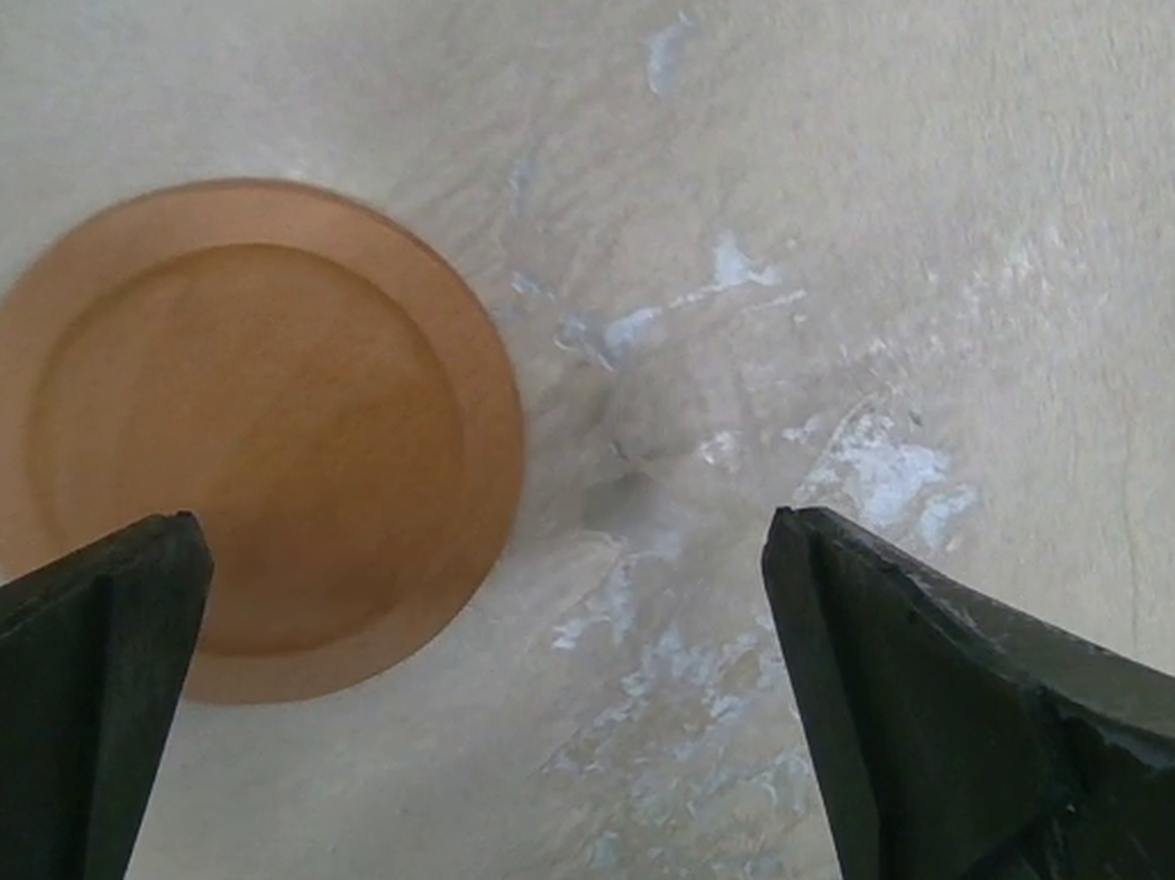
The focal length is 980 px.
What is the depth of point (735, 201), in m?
0.170
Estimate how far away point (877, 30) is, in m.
0.167
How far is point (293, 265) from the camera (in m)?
0.158
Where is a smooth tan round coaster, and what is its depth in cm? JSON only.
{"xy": [240, 368], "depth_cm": 16.0}
